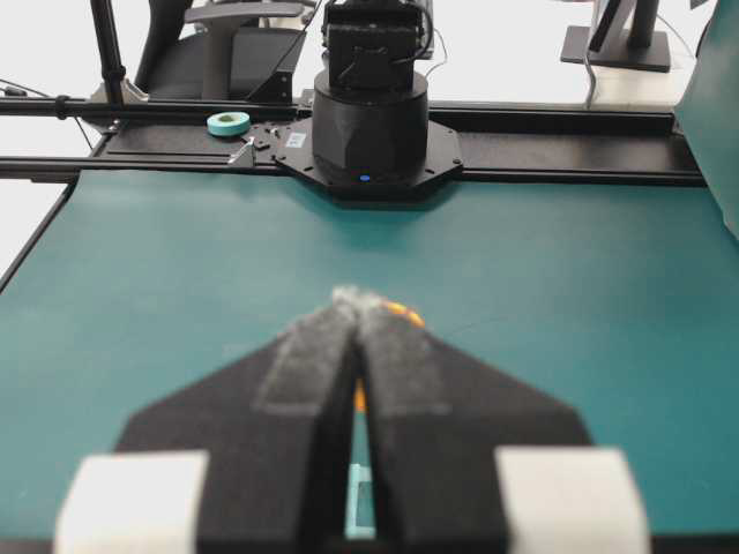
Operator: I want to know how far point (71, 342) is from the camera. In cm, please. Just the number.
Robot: 47.0
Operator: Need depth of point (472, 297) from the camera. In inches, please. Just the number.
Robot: 20.1
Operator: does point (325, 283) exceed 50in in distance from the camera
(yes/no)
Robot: No
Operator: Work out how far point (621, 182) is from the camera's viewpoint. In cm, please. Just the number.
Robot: 66.1
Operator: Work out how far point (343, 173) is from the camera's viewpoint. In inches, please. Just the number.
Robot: 24.4
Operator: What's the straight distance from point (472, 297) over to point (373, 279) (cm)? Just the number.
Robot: 7.2
